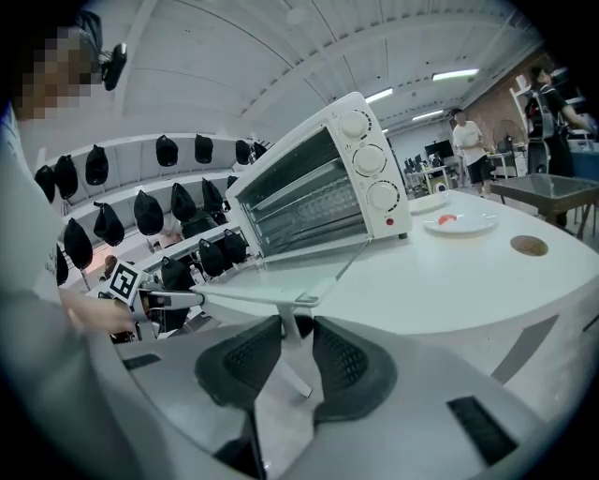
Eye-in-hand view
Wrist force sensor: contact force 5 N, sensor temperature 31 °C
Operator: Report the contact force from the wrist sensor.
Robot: The contact force is 5 N.
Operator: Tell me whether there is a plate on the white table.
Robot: Yes, there is.
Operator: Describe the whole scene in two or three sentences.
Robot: A gripper with black pads is in front of a white toaster oven with three knobs, which sits on a white table next to a plate holding something red. Rows of black, bag-like objects hang on the left, and a person is partly visible at the left edge. In the background, people stand in a large room with a white ceiling and strip lights.
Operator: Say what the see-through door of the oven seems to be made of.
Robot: Clear glass
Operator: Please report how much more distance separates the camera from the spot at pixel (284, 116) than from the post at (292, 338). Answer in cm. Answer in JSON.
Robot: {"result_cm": 228.2}
